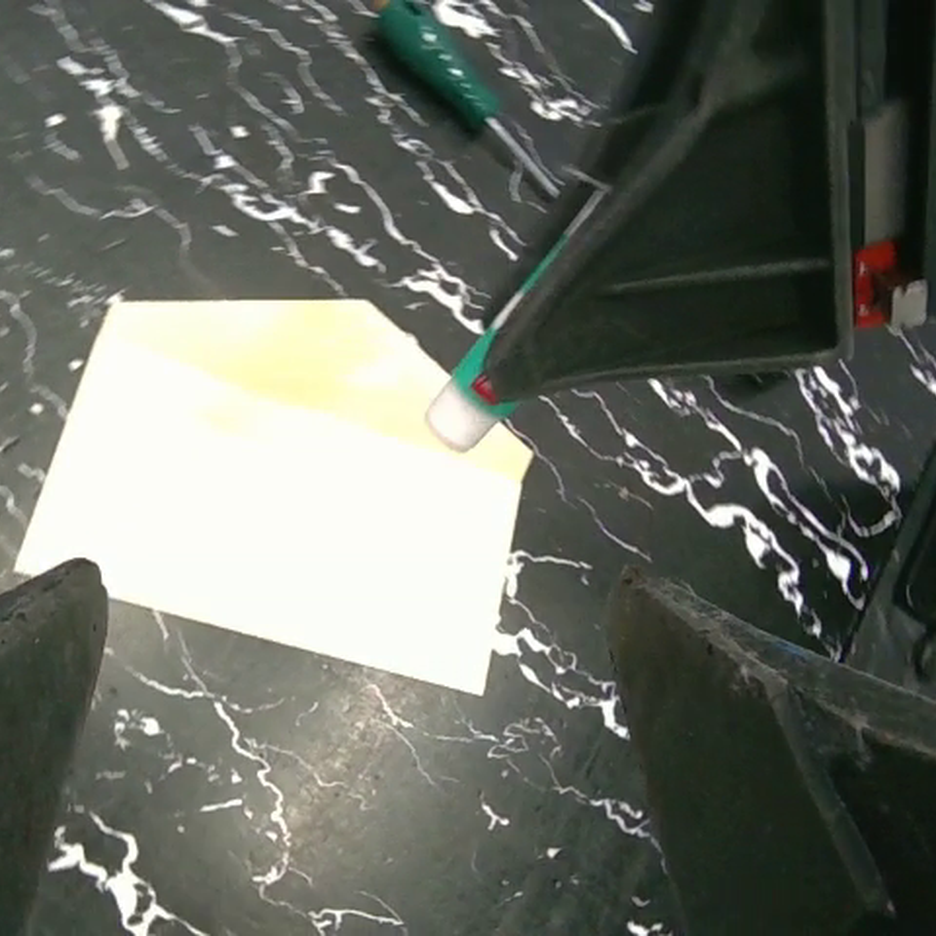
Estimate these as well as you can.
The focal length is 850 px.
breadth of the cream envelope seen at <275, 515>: 21.9 centimetres
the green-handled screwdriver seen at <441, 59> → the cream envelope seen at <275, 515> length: 27.5 centimetres
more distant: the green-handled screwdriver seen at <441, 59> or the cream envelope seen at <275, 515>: the green-handled screwdriver
